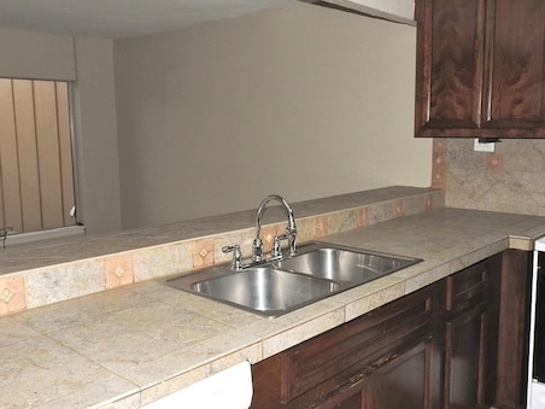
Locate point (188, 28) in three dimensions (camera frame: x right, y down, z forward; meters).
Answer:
(-0.69, -1.45, 4.52)

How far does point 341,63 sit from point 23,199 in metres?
3.45

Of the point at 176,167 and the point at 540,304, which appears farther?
the point at 176,167

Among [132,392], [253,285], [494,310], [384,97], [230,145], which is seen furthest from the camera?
[230,145]

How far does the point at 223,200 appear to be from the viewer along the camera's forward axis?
4428mm

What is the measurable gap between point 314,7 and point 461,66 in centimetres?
122

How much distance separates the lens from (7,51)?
15.8 feet

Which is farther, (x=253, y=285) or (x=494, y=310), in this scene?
(x=494, y=310)

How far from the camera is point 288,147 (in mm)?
3885

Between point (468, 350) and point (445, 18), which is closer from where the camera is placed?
point (468, 350)

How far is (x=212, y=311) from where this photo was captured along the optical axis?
1541 mm

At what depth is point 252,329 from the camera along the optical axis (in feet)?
4.62

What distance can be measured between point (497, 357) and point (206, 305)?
1662 mm

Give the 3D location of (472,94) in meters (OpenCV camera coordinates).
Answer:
(1.02, -0.56, 2.75)

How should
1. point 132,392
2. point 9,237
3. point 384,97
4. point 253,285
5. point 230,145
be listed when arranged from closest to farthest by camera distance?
point 132,392 → point 253,285 → point 384,97 → point 230,145 → point 9,237

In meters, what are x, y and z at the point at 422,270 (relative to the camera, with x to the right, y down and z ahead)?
(0.54, 0.24, 1.93)

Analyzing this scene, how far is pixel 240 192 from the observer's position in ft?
14.1

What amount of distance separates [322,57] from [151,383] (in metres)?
2.84

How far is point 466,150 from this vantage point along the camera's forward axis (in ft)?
10.2

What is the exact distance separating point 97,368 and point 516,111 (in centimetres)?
226

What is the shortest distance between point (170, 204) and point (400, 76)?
258cm

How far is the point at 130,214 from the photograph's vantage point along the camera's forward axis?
5483 mm

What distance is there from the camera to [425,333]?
1.99 metres
